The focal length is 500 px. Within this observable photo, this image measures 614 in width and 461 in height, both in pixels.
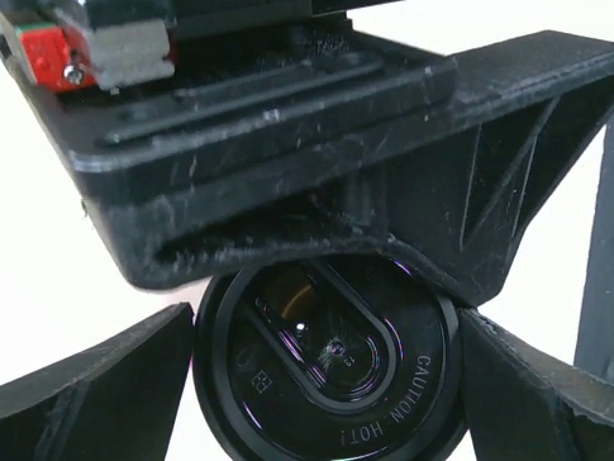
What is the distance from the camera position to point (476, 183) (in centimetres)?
10.7

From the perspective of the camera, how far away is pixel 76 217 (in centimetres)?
26.5

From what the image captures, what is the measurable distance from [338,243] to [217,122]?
3.0 centimetres

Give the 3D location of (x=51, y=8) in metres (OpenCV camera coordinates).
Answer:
(-0.033, -0.029, 0.067)

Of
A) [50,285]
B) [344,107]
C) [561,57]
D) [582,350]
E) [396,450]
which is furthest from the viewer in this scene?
[50,285]

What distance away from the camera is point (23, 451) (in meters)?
0.07

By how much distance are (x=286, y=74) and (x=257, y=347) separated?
3.56 inches

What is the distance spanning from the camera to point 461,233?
0.377 feet

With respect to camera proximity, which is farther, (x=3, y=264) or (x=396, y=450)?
(x=3, y=264)

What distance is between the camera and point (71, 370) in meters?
0.10

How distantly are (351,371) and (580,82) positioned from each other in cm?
9.1

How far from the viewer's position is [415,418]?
5.16 inches

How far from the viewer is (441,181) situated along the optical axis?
0.10 m

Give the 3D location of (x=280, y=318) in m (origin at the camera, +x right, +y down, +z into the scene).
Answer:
(-0.007, 0.025, 0.142)

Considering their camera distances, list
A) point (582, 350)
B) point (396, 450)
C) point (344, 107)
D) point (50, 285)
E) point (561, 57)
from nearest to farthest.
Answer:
point (344, 107)
point (561, 57)
point (396, 450)
point (582, 350)
point (50, 285)

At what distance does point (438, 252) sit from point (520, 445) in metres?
0.04

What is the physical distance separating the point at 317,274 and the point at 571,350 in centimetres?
15.9

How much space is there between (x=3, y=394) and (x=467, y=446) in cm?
20.0

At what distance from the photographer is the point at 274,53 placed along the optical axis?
3.03 inches

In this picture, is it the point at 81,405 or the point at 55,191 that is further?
the point at 55,191

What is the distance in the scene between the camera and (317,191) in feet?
0.26

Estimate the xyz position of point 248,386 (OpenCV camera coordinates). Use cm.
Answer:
(-1.6, 4.4, 13.8)

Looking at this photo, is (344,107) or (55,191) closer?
(344,107)
